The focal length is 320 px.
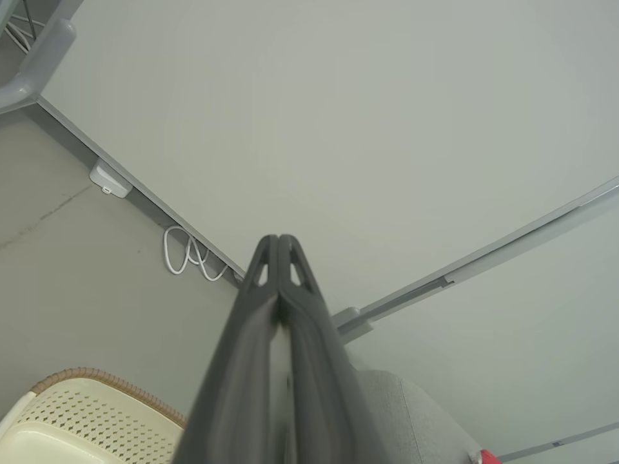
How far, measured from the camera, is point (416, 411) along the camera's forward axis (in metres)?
0.611

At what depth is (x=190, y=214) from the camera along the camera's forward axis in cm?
75.7

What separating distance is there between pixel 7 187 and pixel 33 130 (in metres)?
0.180

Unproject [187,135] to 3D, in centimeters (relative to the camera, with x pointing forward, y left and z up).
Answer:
(64.8, 26.0, 20.7)

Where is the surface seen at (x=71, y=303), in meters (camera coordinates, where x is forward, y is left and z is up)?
(0.517, 0.416, -0.127)

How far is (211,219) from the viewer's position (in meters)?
0.764

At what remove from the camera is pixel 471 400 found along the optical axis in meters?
1.209

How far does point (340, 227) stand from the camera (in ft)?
2.564

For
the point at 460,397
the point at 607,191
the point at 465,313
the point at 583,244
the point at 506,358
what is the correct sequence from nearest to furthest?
the point at 607,191
the point at 583,244
the point at 465,313
the point at 506,358
the point at 460,397

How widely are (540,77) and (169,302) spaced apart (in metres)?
0.880

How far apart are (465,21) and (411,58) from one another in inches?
4.04

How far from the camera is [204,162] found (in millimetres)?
682

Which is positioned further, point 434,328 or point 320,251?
point 434,328

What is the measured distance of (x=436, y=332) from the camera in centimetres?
99.9

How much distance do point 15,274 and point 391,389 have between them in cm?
70.7

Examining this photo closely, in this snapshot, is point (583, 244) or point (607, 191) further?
point (583, 244)

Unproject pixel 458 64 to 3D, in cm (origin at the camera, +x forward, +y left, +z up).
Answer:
(58.3, -27.6, 31.0)

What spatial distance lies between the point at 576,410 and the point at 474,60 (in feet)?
4.653

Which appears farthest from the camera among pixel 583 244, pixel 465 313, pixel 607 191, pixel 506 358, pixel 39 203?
pixel 506 358

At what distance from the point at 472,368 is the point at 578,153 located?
2.483 feet

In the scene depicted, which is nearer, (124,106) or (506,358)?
(124,106)

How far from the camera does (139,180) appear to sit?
2.308 ft

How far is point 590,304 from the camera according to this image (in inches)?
36.50
